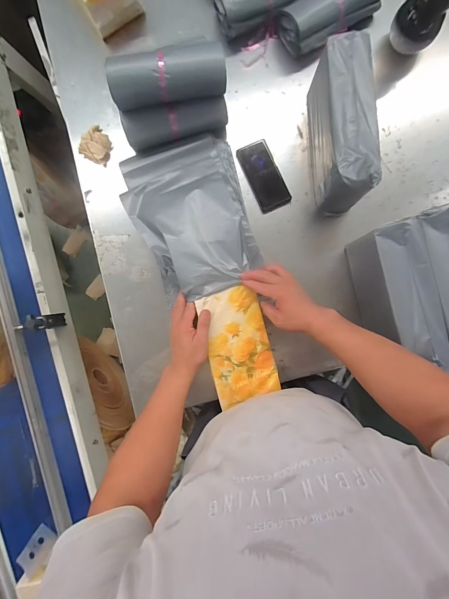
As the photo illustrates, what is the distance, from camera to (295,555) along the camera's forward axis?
19.5 cm

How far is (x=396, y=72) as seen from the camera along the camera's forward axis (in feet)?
2.486

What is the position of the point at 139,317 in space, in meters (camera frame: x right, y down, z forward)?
(-0.205, 0.043, 0.670)

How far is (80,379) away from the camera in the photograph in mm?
899

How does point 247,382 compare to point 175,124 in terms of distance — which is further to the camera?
point 175,124

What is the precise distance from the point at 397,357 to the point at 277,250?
354 mm

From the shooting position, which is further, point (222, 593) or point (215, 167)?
point (215, 167)

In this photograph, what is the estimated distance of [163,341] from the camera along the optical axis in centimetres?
66.7

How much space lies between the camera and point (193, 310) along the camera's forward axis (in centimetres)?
57.1

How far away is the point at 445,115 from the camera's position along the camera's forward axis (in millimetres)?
685

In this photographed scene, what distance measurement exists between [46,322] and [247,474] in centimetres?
67.4

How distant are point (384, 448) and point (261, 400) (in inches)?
7.55

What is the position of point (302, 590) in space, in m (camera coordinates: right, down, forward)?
(0.048, 0.180, 0.172)

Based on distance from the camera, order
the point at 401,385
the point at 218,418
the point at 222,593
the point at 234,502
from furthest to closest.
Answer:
the point at 218,418, the point at 401,385, the point at 234,502, the point at 222,593

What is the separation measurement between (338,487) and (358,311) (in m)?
0.478

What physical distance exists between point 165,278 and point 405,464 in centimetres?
54.6

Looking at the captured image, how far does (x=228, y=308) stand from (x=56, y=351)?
0.588 meters

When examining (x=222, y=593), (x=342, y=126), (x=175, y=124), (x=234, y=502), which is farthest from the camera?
(x=175, y=124)

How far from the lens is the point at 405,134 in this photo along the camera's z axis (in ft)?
2.276

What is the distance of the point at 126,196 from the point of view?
636 mm

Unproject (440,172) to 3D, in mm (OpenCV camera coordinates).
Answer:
(521, -307, 669)

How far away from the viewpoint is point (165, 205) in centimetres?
59.7

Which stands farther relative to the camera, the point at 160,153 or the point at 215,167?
the point at 160,153
